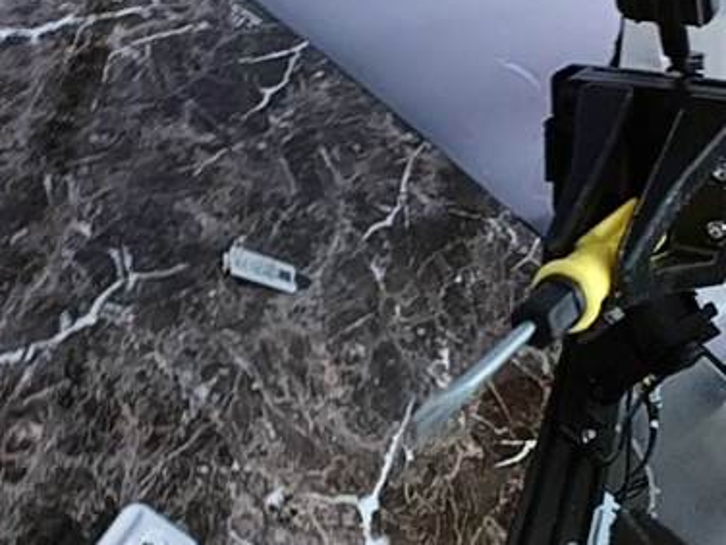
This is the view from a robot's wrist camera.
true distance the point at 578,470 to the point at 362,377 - 223 mm.
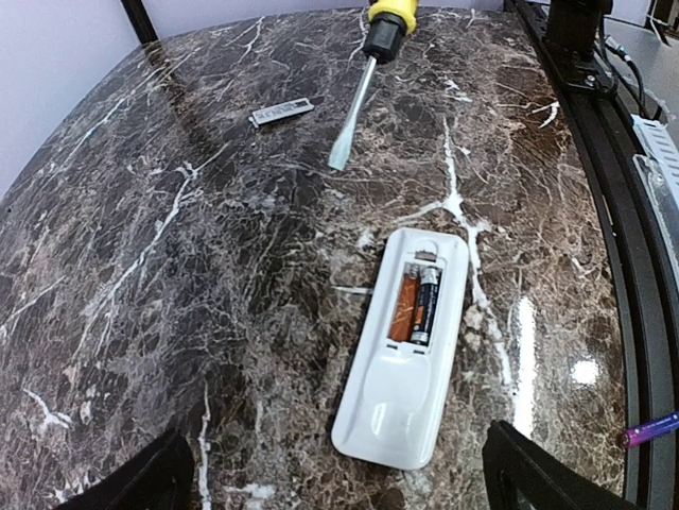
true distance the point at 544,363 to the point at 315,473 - 135 mm.
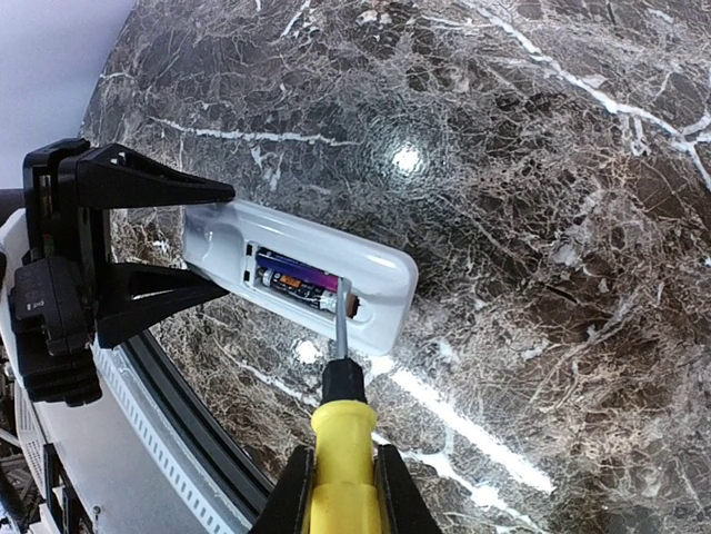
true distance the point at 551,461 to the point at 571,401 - 35 mm.
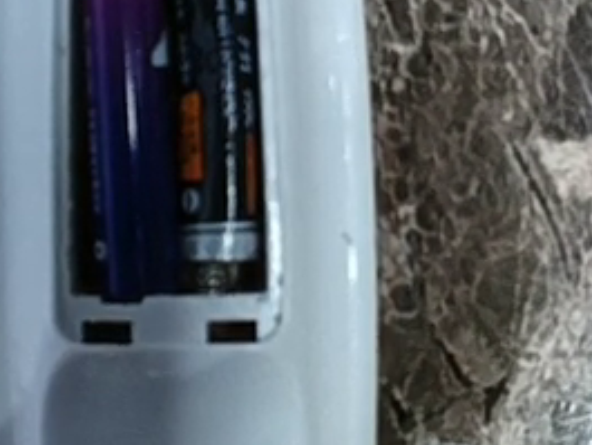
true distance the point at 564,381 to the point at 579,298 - 13 mm.
